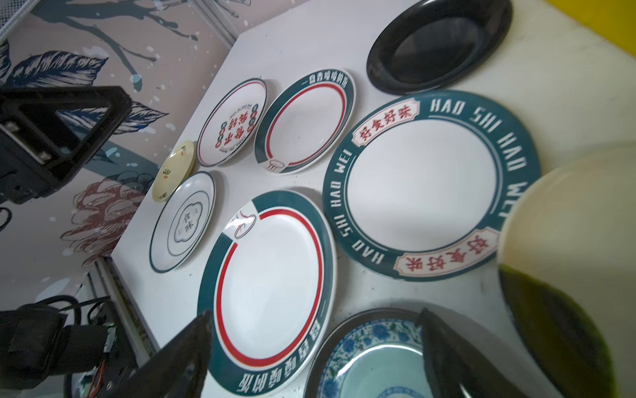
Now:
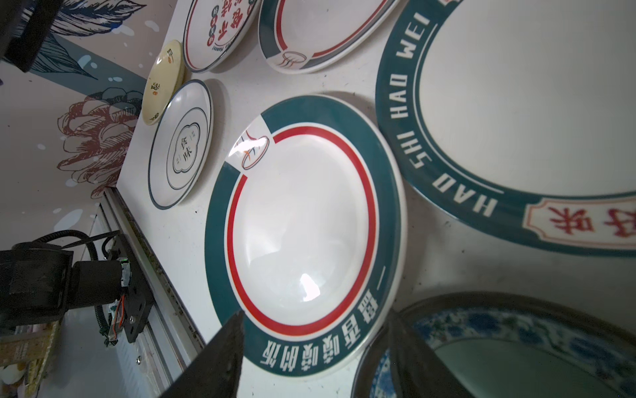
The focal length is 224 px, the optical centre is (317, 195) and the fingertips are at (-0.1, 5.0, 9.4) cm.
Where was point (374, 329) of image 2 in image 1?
[317, 343]
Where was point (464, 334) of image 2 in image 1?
[372, 342]
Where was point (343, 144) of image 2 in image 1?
[304, 221]
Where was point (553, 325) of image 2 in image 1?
[410, 324]
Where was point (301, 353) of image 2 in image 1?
[269, 377]
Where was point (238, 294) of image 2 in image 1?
[222, 340]
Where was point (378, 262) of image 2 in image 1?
[322, 298]
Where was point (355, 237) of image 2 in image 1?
[309, 284]
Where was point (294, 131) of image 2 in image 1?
[273, 212]
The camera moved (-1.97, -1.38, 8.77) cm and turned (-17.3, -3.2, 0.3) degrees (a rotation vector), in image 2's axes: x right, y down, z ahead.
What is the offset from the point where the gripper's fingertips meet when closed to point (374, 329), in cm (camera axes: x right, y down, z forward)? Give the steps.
Same point in image 1: (317, 343)
Lens distortion: small
Without the rotation = (317, 343) rotated by (17.3, 3.2, -0.3) degrees = (329, 260)
Parallax in y = 260 − 329 = -69 px
Pixels from centre = 260 − 195 = 65 px
Depth = (focal length × move down − pixels from centre × move ahead) / parallax = (224 × (-1.38) − 65 × 8.77) / (-69) = (-309.12 − 570.05) / (-69) = -879.17 / (-69) = 12.7 cm
Right of the camera ≈ 3.3 cm
Down from the camera ≈ 7.1 cm
Offset = (right, down, depth) − fingertips = (3.3, 7.1, 12.7) − (-0.1, 5.0, 9.4) = (3.4, 2.1, 3.3) cm
Between the fingers? no
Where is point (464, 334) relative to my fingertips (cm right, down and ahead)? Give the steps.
Same point in image 1: (372, 342)
Lens distortion: small
Without the rotation = (372, 342) rotated by (17.3, 3.2, -0.3) degrees = (378, 260)
Parallax in x = 378 − 464 = -86 px
Pixels from centre = 378 − 317 = 61 px
Depth = (focal length × move right − pixels from centre × move ahead) / parallax = (224 × (-1.97) − 61 × 8.77) / (-86) = (-441.28 − 534.97) / (-86) = -976.25 / (-86) = 11.4 cm
Right of the camera ≈ 7.6 cm
Down from the camera ≈ 6.7 cm
Offset = (right, down, depth) − fingertips = (7.6, 6.7, 11.4) − (-0.1, 5.0, 9.4) = (7.7, 1.7, 2.0) cm
Between the fingers? no
